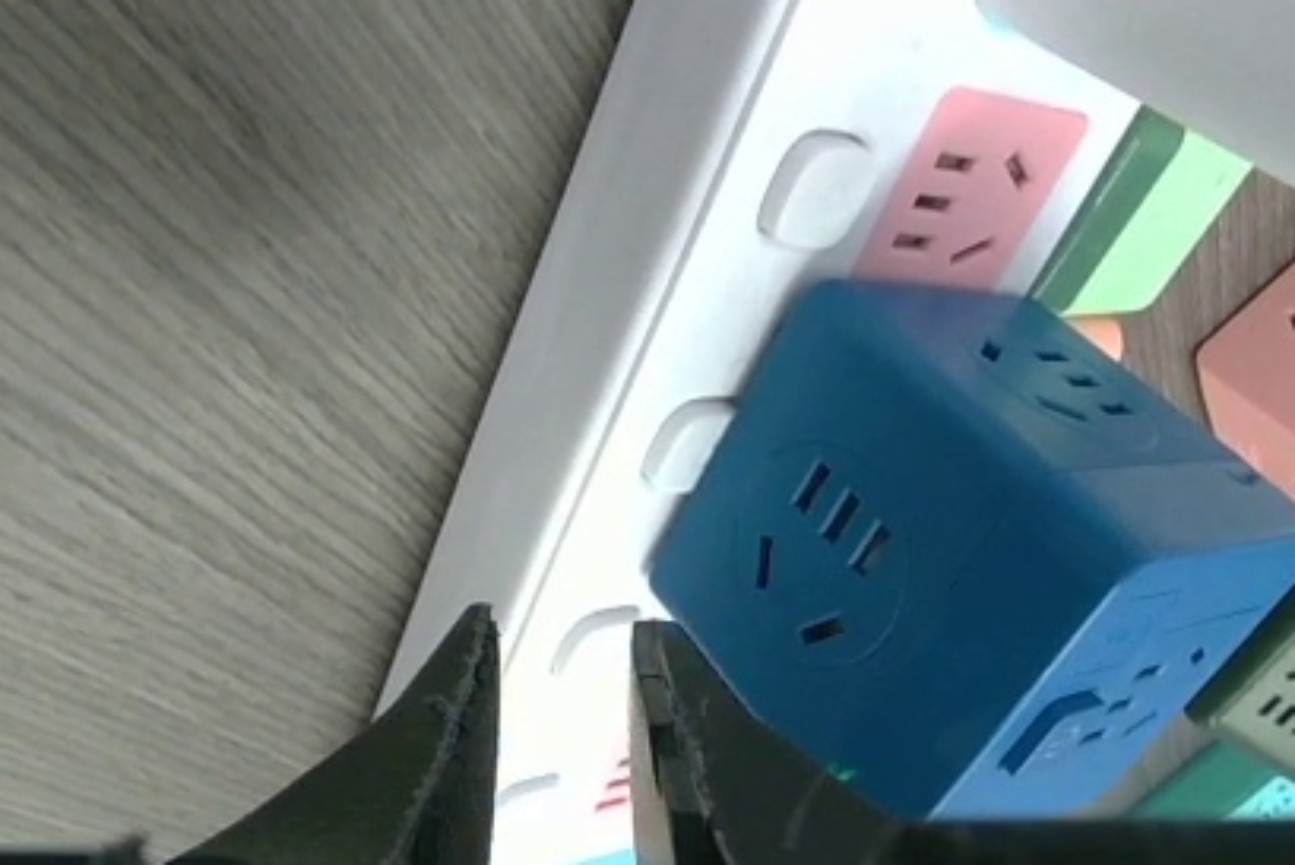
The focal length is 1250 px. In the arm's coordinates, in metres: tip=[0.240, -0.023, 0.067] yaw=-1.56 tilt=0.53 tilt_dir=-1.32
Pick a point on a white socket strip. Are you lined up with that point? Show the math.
White socket strip: at (802, 26)
Going straight down, the gripper lands at: (381, 363)
Offset right in the image ≈ 0.046 m
Offset up in the image ≈ 0.056 m
Image right, in the arm's axes = (cos(yaw), sin(yaw)) = (cos(-1.56), sin(-1.56)) = (0.011, -1.000)
Image up, in the arm's axes = (-sin(yaw), cos(yaw)) = (1.000, 0.011)
Move = offset right * image right + offset up * image up = 0.046 * (0.011, -1.000) + 0.056 * (1.000, 0.011) = (0.057, -0.045) m
Goal = tip + move = (0.240, -0.023) + (0.057, -0.045) = (0.297, -0.068) m
Length of the move = sqrt(0.057^2 + (-0.045)^2) = 0.073 m
Lined up (within 0.02 m)? 0.073 >= 0.02, so no
